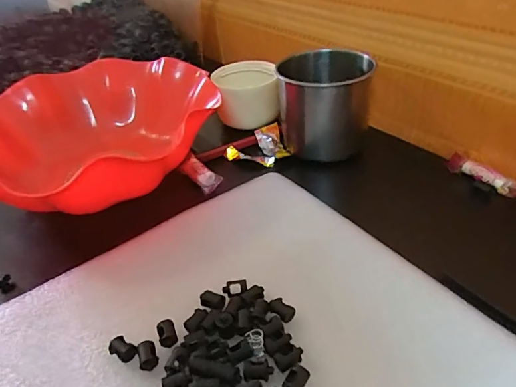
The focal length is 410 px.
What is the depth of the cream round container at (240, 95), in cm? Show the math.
Opposite edges: (246, 60), (246, 130)
Physical size ≈ 6.9 cm
Apparent size = 130 - 60 = 70 px
Distance from the camera = focal length * physical size / apparent size = 410 * 6.9 / 70 = 40.4 cm
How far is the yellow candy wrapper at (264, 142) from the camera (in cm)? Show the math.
Opposite edges: (224, 154), (279, 129)
Physical size ≈ 5.7 cm
Apparent size = sqrt((279 - 224)^2 + (154 - 129)^2) = 60 px
Distance from the camera = focal length * physical size / apparent size = 410 * 5.7 / 60 = 39.0 cm
